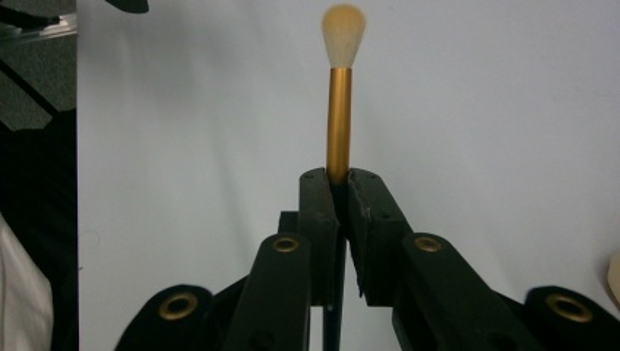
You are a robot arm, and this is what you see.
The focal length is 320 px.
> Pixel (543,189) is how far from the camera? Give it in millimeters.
Looks like 210mm.
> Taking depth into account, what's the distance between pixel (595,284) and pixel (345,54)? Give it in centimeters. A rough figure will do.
I'd say 21cm.
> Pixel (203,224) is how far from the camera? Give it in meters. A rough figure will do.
Depth: 0.20m.
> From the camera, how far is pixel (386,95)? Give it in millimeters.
The depth is 243mm.
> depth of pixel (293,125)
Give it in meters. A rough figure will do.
The camera is 0.23m from pixel (293,125).
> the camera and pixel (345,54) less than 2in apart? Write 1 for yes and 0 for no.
0
